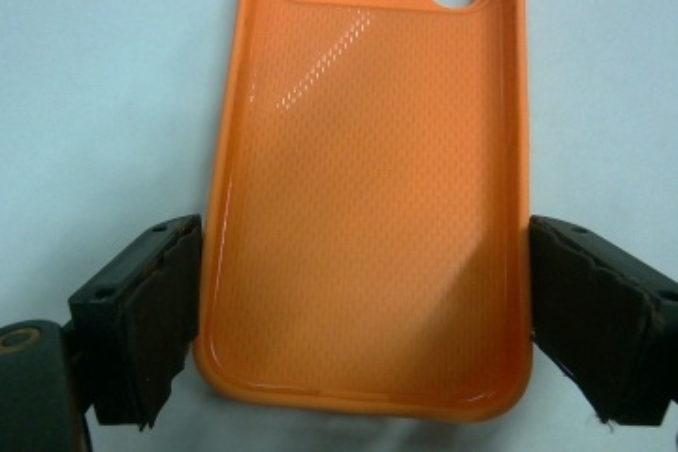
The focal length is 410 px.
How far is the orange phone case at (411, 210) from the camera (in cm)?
9.2
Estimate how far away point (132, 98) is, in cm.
11.8
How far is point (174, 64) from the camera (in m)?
0.12
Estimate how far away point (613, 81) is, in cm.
12.1
